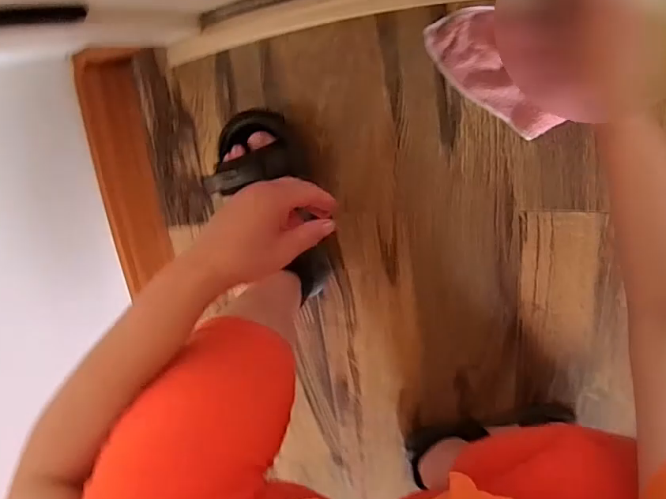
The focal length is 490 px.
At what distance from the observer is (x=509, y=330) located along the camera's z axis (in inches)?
21.07

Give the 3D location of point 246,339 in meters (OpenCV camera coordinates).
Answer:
(-0.067, 0.070, 0.368)

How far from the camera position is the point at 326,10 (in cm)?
48.7

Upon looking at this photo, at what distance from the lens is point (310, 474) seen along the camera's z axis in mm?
738

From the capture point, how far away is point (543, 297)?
510 mm

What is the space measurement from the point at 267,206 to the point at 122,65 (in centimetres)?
38.5

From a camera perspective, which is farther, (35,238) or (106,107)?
(106,107)

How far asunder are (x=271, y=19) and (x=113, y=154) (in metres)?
0.260

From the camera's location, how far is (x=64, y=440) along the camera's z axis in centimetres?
25.4

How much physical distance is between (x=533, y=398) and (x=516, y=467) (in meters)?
0.283

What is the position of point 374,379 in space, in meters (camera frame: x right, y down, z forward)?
(0.056, 0.172, 0.628)

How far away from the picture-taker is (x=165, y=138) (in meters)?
0.613

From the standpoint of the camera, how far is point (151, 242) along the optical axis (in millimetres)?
633

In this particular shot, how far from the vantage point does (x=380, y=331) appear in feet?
1.979

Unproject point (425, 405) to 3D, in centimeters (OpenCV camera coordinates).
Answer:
(12.5, 20.4, 61.4)

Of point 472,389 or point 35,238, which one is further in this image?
point 472,389

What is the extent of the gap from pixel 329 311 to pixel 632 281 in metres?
0.409

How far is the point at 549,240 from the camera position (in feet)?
1.592

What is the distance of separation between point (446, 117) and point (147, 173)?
15.47 inches

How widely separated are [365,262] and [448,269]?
0.099m
